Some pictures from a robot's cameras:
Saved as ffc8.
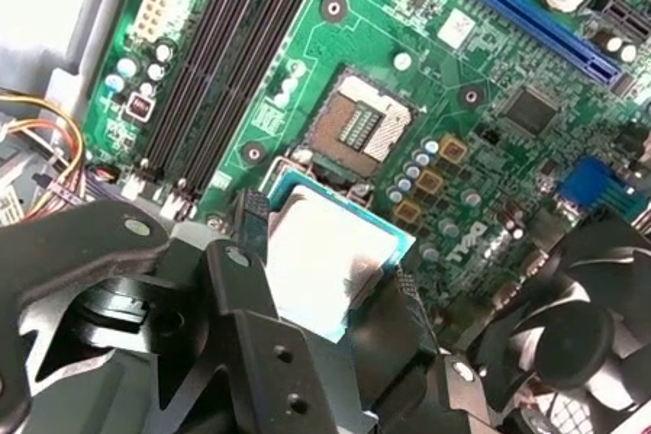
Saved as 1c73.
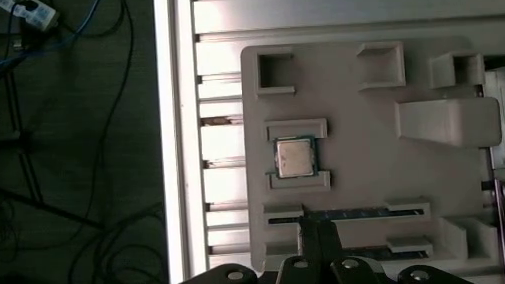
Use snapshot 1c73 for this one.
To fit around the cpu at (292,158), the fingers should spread 0.037 m.
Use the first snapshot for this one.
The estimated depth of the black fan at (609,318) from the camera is 0.210 m.
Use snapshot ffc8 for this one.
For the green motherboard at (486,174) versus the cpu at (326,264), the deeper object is the green motherboard.
